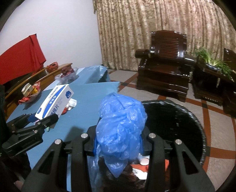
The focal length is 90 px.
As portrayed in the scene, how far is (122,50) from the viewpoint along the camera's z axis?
82.50 inches

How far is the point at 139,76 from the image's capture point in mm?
1309

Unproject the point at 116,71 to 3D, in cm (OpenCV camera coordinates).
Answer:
(-5.0, -68.1, 235.5)

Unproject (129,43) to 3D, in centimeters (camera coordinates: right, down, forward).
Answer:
(26.0, -128.0, 190.3)

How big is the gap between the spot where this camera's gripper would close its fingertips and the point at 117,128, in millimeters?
51

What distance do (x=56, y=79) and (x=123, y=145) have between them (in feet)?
2.921

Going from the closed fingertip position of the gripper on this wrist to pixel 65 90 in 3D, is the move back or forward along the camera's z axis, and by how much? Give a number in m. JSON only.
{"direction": "forward", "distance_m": 0.049}

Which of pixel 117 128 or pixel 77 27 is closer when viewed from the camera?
pixel 117 128

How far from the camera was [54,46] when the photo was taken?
4.363 ft

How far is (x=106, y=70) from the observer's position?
1.130m

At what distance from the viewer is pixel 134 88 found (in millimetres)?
1480

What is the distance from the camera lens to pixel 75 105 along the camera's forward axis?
436mm

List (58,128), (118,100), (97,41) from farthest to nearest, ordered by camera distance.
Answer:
1. (97,41)
2. (58,128)
3. (118,100)

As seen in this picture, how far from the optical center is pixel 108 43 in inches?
85.94

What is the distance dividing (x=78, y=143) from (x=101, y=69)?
3.618 ft

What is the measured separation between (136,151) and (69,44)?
7.562 ft

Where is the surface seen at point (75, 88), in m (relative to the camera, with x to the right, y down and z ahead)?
(-0.302, -0.056, 0.592)

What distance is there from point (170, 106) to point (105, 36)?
100.27 inches

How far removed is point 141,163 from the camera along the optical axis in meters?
0.337

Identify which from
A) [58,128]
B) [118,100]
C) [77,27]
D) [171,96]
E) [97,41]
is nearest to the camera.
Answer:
[118,100]

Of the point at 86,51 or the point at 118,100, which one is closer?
the point at 118,100

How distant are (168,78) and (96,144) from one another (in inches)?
47.71

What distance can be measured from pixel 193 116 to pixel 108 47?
8.409 feet

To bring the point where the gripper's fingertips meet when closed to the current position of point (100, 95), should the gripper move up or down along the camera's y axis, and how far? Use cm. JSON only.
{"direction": "up", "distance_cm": 4.6}

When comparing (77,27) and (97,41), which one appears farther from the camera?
(97,41)

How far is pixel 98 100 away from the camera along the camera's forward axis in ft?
1.503

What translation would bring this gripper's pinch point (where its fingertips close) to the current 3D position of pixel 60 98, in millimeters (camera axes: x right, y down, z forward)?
(-126, -33, 35)
